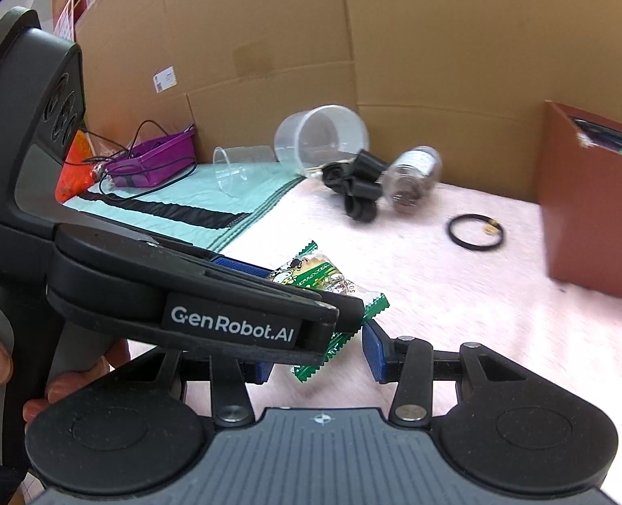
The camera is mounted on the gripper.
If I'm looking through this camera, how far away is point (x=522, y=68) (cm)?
I'd estimate 21.7cm.
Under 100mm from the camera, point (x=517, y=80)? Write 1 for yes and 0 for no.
0
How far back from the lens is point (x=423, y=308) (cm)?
Maybe 17.7cm.
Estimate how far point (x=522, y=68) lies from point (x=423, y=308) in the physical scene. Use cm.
My estimate is 28.0cm.
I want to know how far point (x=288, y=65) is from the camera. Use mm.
Roughly 363mm from the viewpoint.
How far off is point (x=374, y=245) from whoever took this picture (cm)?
Estimated at 23.9cm.
